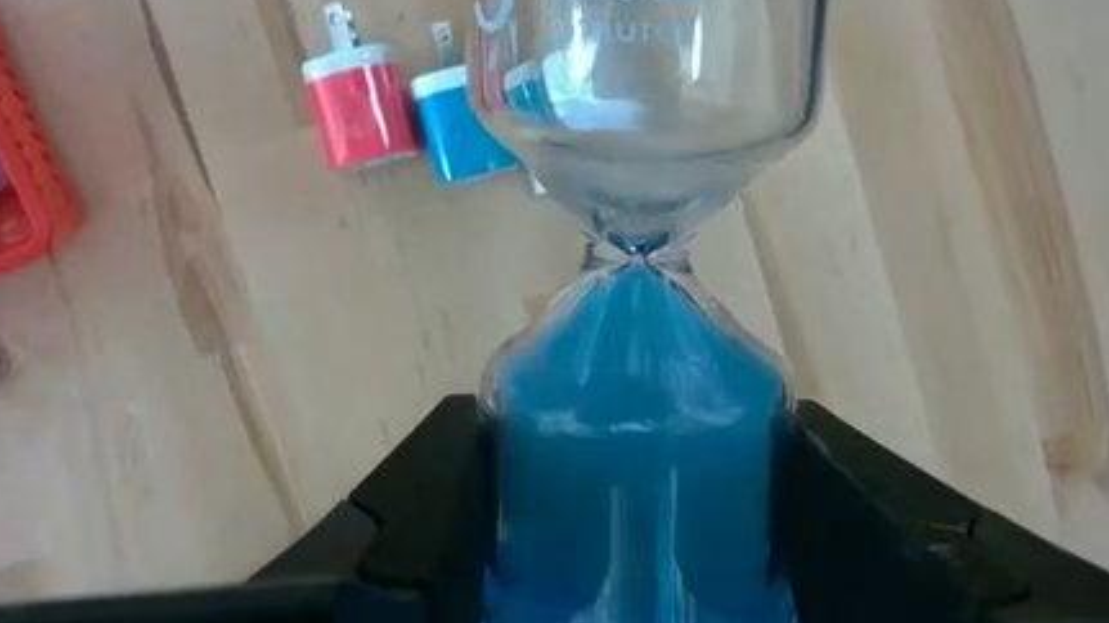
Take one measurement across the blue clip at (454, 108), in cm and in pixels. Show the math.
Physical size ≈ 3.4 cm
Edges: (441, 70), (479, 176)
Size in pixels = √((479 - 441)² + (176 - 70)²) = 113 px
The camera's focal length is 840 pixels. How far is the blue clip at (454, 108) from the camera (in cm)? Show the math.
Depth = focal length · physical size / size in pixels = 840 · 3.4 / 113 = 25.3 cm
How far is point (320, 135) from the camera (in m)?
0.280
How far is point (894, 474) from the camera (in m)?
0.084
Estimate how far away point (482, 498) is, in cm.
7.7
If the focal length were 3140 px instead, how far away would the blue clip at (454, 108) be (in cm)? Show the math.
Depth = focal length · physical size / size in pixels = 3140 · 3.4 / 113 = 94.5 cm
